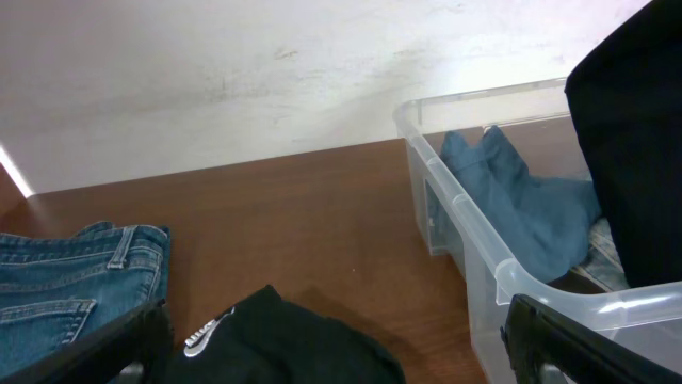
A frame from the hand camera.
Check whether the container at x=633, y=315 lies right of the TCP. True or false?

true

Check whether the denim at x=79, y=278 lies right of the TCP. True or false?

false

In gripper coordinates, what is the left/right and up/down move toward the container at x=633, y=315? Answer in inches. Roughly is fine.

right by 4 in, down by 1 in

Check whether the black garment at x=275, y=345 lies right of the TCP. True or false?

false

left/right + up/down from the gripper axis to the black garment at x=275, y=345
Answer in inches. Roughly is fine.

left by 2 in, down by 5 in

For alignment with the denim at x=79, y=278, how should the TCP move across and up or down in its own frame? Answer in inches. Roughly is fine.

left by 10 in, down by 6 in

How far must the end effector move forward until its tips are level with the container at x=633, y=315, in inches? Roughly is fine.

1 in

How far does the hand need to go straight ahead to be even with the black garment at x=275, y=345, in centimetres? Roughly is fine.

10 cm

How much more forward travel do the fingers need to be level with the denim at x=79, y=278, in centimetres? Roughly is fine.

19 cm

